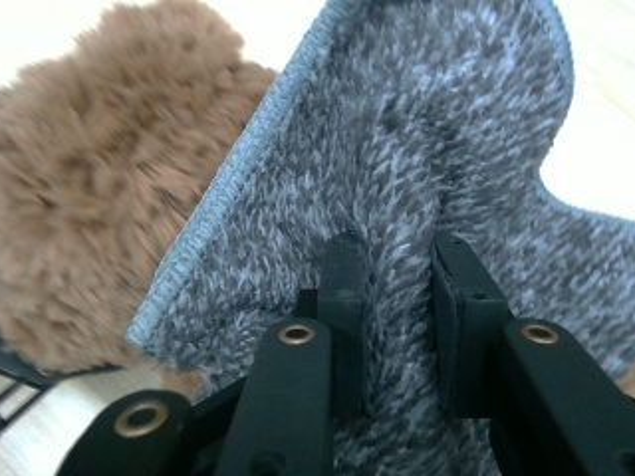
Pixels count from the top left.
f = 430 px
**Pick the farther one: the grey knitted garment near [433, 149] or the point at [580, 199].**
point at [580, 199]

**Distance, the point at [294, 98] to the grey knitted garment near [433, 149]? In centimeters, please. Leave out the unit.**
3.5

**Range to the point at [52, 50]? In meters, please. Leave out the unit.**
0.276

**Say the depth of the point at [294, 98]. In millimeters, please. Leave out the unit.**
103

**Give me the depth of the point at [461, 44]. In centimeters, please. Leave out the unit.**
10.1

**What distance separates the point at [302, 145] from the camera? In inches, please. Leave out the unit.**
4.3

